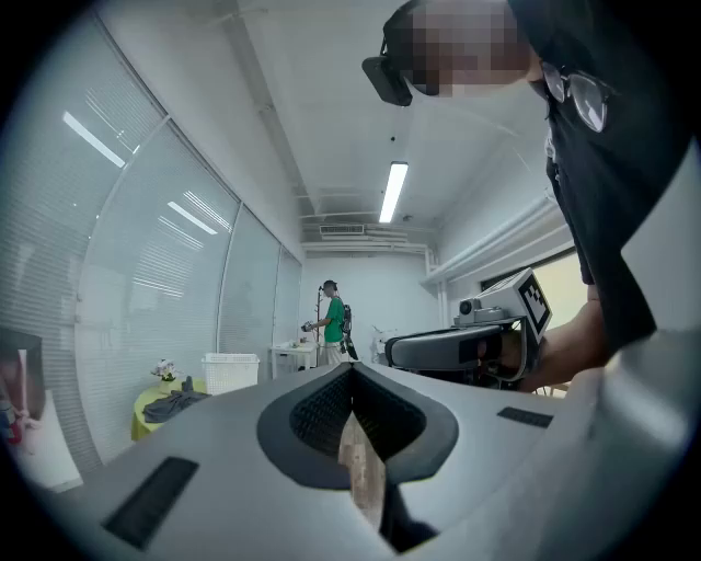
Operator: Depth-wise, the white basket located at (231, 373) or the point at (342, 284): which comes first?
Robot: The white basket located at (231, 373)
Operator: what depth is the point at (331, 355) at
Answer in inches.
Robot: 90.7 inches
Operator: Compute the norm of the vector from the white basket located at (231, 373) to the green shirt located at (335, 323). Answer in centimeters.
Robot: 167.4 centimeters
